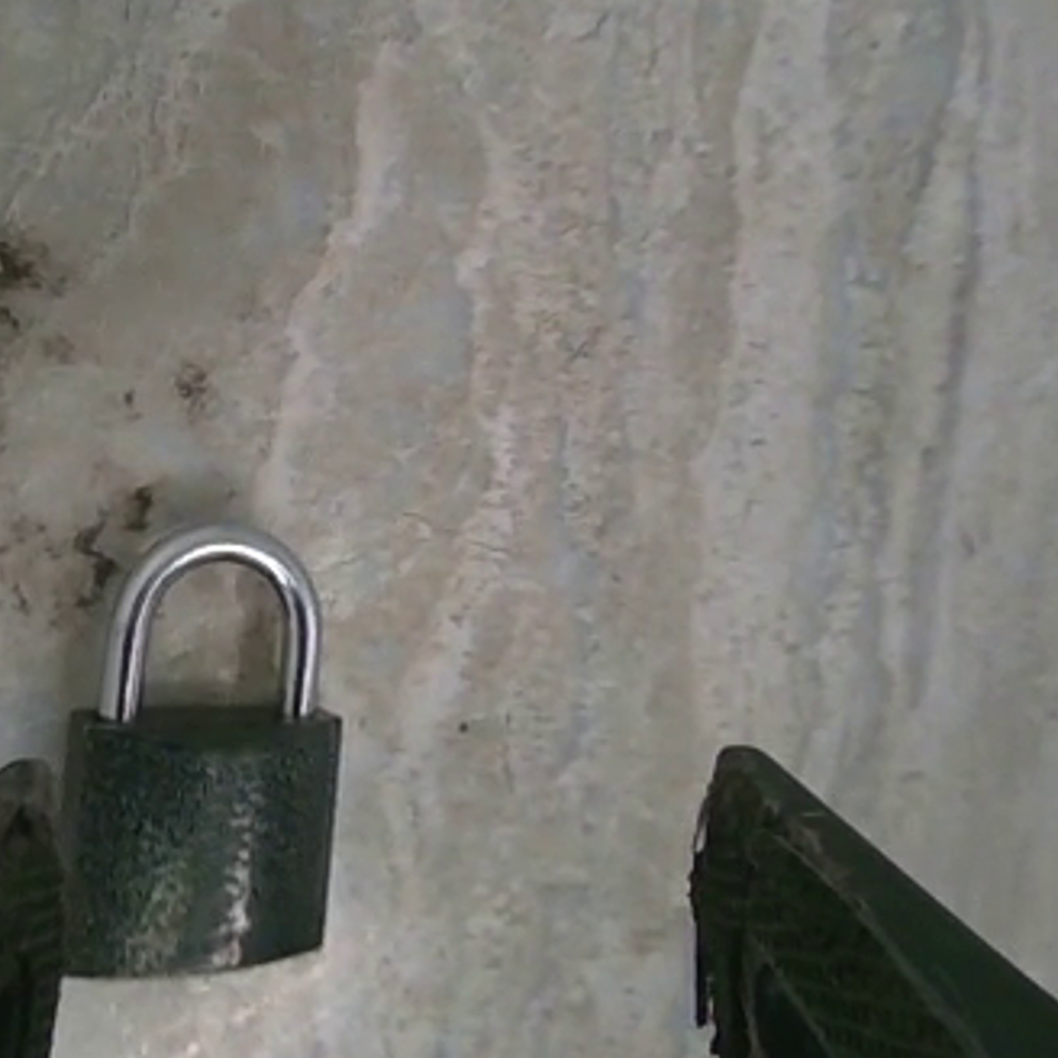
For horizontal centring in the image, the silver shackle has to move to the right.
Vertical direction of the small dark padlock from the silver shackle in the frame: down
For the small dark padlock to be centred across the width of the image, it must move to the right.
